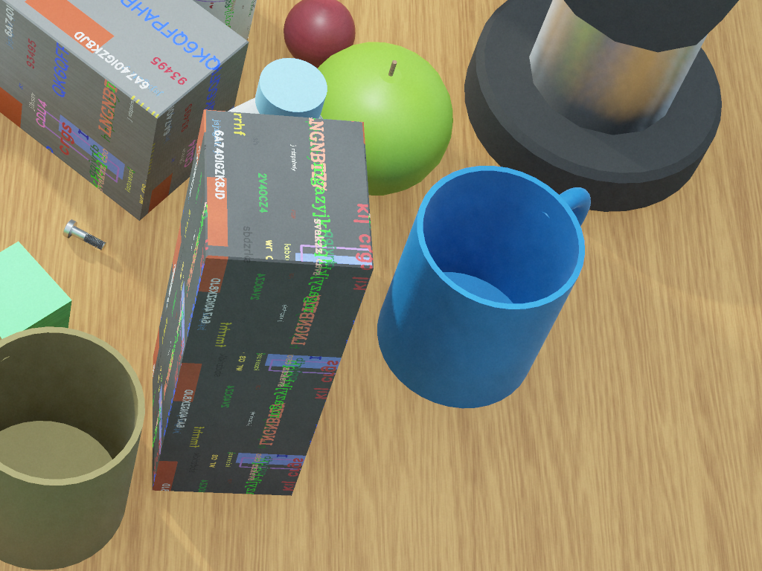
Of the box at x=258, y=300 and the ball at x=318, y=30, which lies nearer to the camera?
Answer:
The box.
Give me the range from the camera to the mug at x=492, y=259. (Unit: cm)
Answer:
101.6 cm.
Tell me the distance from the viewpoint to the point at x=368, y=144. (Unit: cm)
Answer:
99.7 cm.
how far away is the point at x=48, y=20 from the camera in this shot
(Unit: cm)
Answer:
95.9 cm.
